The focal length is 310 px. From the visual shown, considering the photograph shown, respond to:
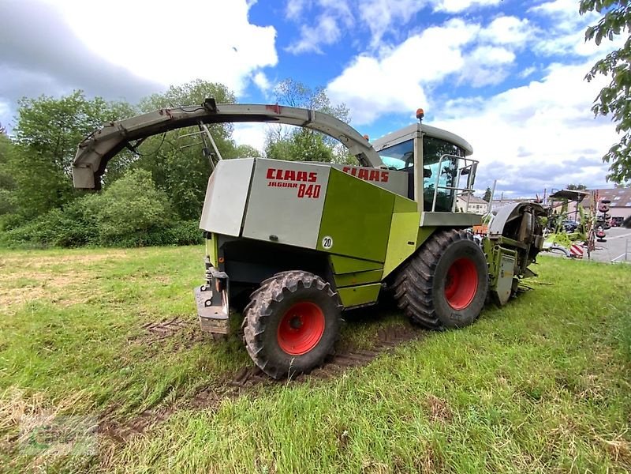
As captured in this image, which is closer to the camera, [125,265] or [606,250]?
[125,265]

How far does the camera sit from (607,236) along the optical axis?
2408cm

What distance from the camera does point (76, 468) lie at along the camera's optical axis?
1.68 meters

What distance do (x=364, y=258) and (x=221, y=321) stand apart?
5.10 ft

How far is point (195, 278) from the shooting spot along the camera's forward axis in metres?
6.60

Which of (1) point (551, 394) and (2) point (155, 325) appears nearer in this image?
(1) point (551, 394)

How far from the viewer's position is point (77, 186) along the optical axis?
3320 millimetres

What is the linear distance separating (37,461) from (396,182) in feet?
12.5

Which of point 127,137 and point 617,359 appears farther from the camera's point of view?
point 127,137

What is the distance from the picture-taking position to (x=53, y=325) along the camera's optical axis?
3695 mm

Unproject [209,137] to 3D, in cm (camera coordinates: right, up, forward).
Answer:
(-119, 111, 347)

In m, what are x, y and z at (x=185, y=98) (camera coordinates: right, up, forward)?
(-8.72, 9.31, 20.86)

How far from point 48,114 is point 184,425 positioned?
2172 cm

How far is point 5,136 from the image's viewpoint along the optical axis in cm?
2333

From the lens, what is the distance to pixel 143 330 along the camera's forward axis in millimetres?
3719

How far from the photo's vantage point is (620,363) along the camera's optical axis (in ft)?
8.27

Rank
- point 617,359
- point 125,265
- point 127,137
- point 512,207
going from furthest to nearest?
point 125,265
point 512,207
point 127,137
point 617,359

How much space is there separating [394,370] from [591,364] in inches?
61.7

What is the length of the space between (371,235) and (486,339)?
154 centimetres

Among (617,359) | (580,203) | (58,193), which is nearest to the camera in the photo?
(617,359)

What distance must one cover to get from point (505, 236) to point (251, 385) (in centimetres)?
465

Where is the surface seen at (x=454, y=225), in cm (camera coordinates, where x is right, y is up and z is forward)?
(177, 15, 395)

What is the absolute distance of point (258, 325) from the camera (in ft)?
8.23
